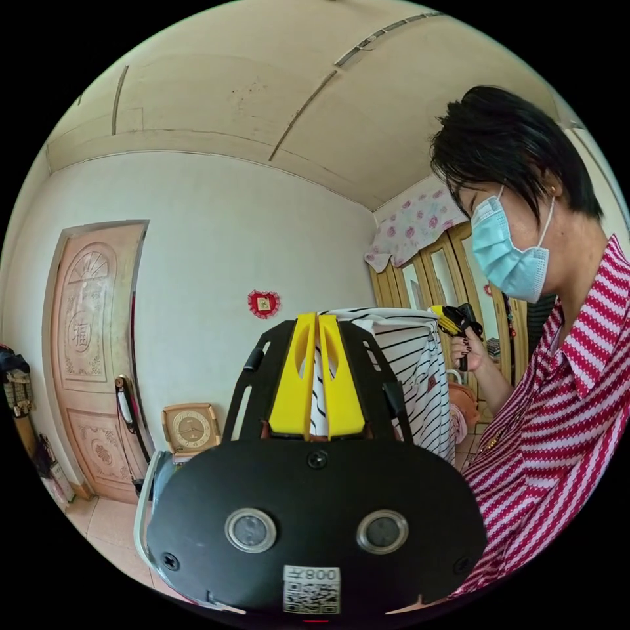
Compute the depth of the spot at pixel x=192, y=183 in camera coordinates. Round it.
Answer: 1.5m
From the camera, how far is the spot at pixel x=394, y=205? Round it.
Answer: 2.9m
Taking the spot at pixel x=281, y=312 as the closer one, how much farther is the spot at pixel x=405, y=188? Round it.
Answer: 0.7m
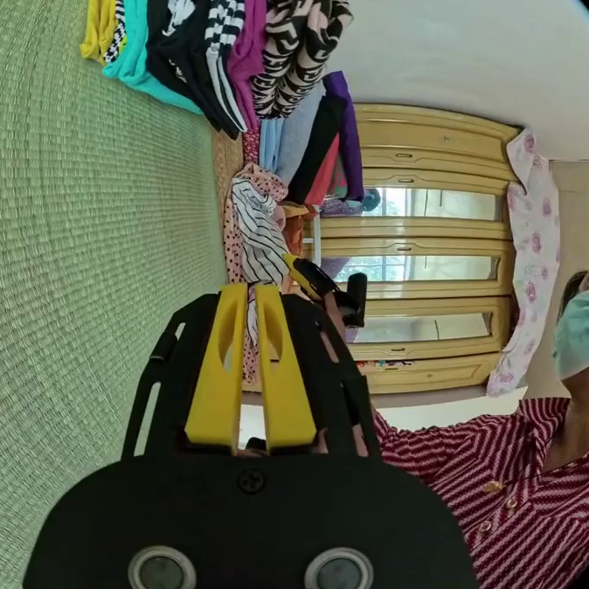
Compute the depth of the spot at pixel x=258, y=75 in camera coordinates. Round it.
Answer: 0.2m
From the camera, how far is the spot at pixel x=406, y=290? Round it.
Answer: 1.4m
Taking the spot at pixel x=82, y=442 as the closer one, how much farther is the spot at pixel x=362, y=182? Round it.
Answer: 0.8m
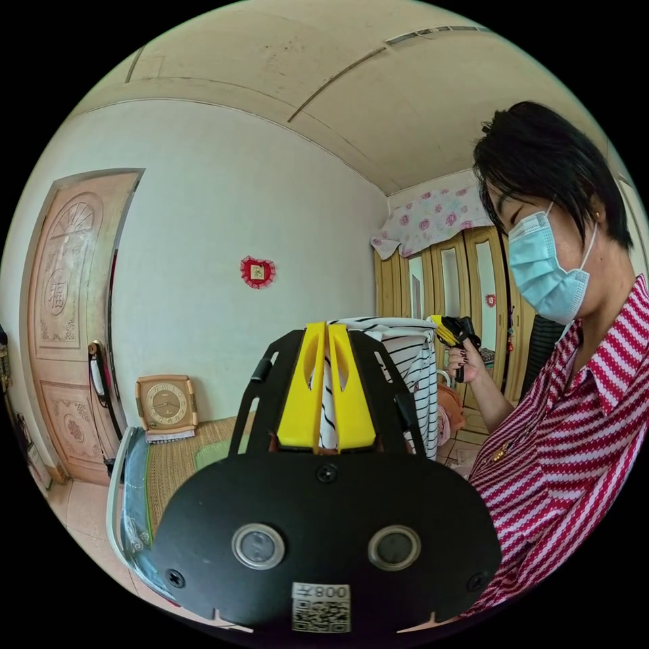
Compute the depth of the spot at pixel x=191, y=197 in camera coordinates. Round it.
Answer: 1.1m
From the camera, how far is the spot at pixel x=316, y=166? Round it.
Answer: 2.0m
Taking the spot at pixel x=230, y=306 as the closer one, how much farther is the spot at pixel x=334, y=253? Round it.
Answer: 0.8m
